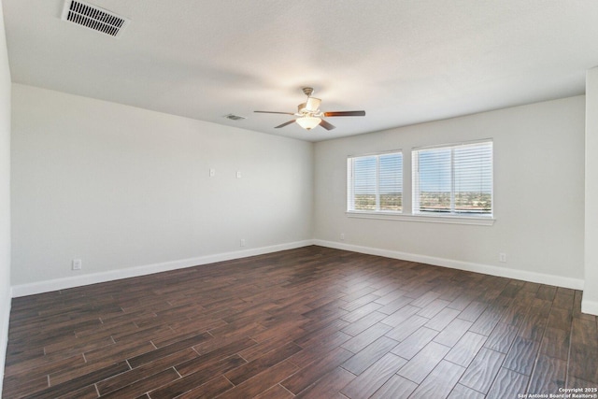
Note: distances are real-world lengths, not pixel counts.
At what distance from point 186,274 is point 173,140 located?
216 centimetres

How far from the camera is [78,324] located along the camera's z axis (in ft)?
8.83

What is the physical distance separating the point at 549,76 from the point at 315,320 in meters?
3.61

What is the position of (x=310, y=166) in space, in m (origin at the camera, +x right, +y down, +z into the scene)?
(0.29, -0.80, 6.95)

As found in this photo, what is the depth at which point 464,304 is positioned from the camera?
10.5 feet

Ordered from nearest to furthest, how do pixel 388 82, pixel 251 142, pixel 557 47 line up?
1. pixel 557 47
2. pixel 388 82
3. pixel 251 142

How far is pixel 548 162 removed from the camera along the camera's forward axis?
3.87m

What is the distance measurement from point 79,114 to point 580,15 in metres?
5.28

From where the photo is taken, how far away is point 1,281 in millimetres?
2158

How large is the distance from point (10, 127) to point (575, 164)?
695 centimetres

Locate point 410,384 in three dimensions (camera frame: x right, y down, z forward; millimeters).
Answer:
(729, 1209, 1852)

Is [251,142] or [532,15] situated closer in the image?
[532,15]

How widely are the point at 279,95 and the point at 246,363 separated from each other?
10.0 feet

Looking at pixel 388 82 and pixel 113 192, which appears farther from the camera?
pixel 113 192

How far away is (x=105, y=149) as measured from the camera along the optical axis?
3998 millimetres

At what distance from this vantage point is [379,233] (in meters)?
5.75

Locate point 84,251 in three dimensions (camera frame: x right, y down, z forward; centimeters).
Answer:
(-290, 71, 383)

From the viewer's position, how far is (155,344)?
2.34 m

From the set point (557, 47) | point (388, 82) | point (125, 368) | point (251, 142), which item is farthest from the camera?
point (251, 142)

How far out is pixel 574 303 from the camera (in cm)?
321

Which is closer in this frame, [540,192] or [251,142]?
[540,192]

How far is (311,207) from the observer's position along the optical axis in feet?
22.9

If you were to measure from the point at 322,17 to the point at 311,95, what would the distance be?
5.36 feet
